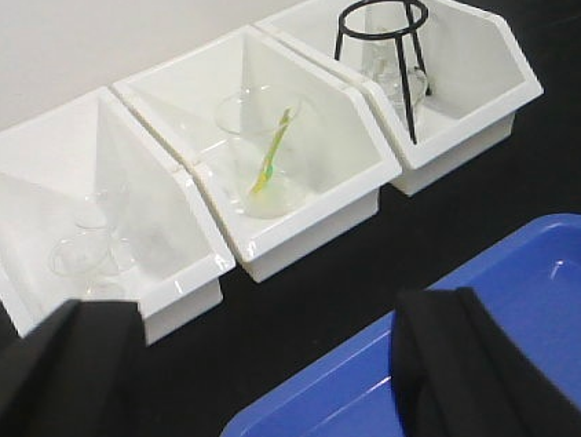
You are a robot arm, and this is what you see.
### Could you check which is nearer to the camera, the spot at (248, 28) or the spot at (354, 206)?
The spot at (354, 206).

### How far away does the spot at (455, 83) sit from the point where this was shot?
684 millimeters.

### Distance of the spot at (510, 109) relative to the spot at (428, 15)?
110 millimeters.

### With the spot at (214, 324) as zero, what's the depth of the spot at (271, 48)?
90 millimeters.

### depth of the spot at (428, 15)
603 millimeters.

### Give me the range from the camera to the spot at (510, 109).
601 millimeters.

